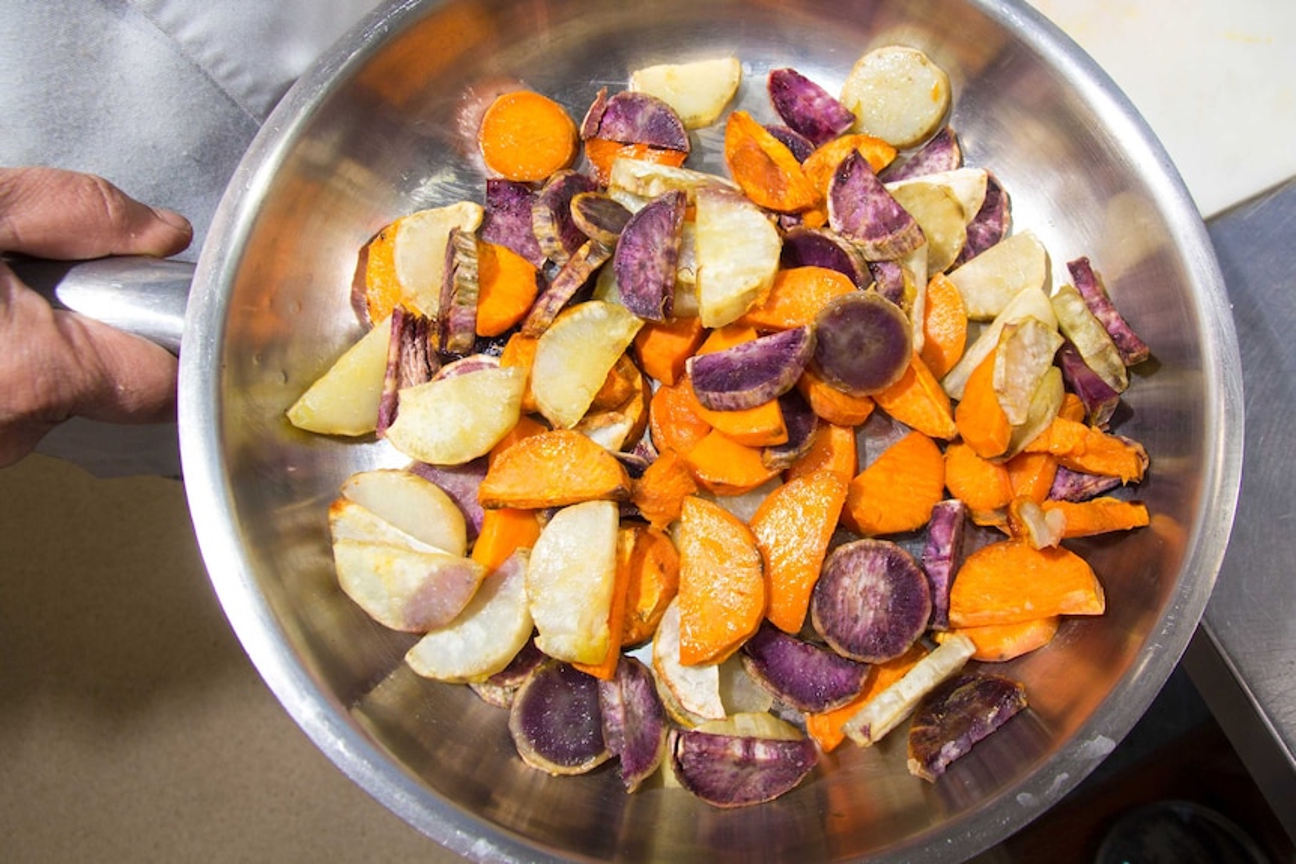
> What is the longest dimension of the white potato wedge at (575, 582), in m? Return JSON.
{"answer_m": 0.047}
> Determine the physical width of the sliced carrot at (716, 582). Answer in m. Return JSON.
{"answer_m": 0.025}
> Need the sliced carrot at (716, 582)'s length. Answer in m. Return JSON.
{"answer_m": 0.047}
> Give the true size of the purple sweet potato slice at (738, 765) along its longest axis. Answer in m. Return JSON.
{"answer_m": 0.042}
> Estimate, in the real 3D scene, the distance from the orange carrot round at (526, 137) to the bowl handle at (118, 292). Answer in m. Return JSON.
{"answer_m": 0.142}
> How wide should I open the fingers to get around the purple sweet potato slice at (738, 765), in m? Return JSON.
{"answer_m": 0.021}
> Measured side to side, is the bowl handle at (118, 292) larger than 0.05 m? Return JSON.
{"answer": false}
